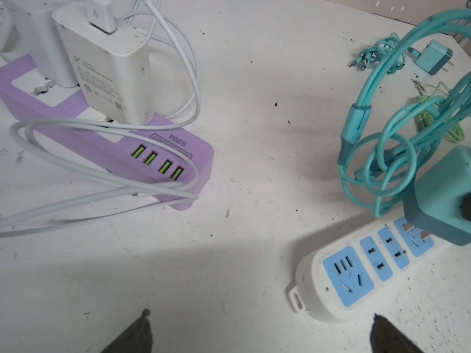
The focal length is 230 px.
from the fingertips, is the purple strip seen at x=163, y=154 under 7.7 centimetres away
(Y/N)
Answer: N
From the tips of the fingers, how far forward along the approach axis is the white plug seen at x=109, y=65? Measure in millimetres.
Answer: 88 millimetres
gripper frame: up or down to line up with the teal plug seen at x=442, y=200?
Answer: up
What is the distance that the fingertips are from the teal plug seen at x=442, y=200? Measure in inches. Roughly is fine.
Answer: 5 inches
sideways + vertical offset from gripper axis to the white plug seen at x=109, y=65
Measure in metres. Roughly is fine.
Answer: 0.09 metres left, then 0.09 metres up
